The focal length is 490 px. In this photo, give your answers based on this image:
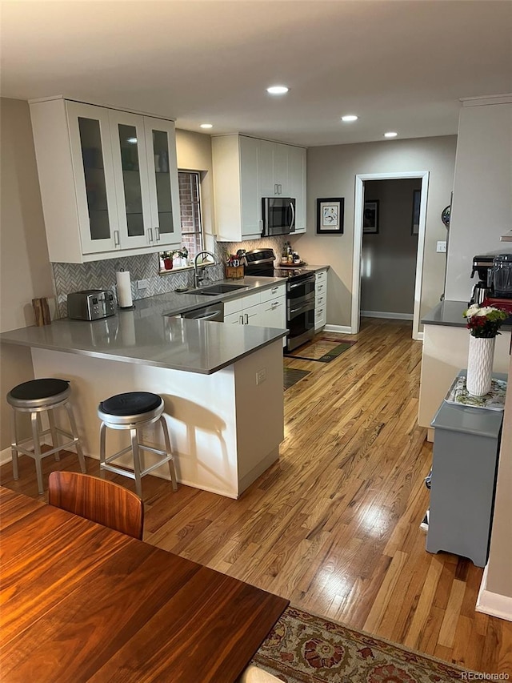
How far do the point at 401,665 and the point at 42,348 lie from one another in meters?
2.63

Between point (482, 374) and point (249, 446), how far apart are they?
4.50ft

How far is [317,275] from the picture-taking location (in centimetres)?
635

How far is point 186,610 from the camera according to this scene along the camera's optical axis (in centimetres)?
116

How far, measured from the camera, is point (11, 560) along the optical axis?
1325 millimetres

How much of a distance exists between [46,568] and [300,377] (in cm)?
385

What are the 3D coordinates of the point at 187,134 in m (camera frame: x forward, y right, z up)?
(4.72, -0.66, 2.00)

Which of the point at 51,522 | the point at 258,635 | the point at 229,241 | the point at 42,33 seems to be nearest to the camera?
the point at 258,635

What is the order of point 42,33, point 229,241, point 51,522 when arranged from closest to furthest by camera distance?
point 51,522
point 42,33
point 229,241

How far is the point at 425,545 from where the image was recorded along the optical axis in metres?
2.48

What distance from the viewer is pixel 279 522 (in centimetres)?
271

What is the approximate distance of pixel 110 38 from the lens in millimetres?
2068

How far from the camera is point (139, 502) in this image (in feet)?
4.80

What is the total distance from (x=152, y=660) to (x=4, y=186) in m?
3.03

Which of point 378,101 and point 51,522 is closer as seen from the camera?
point 51,522

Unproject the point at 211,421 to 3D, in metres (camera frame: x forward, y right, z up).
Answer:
(2.86, -0.26, -0.47)

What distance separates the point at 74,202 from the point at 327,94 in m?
1.82

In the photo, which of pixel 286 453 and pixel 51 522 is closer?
pixel 51 522

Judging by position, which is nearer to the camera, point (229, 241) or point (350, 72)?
point (350, 72)

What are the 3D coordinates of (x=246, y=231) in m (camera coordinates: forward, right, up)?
(5.30, -0.10, 1.19)

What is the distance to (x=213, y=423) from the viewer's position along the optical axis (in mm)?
2859

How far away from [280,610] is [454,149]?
569 cm

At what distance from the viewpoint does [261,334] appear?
3.09 metres
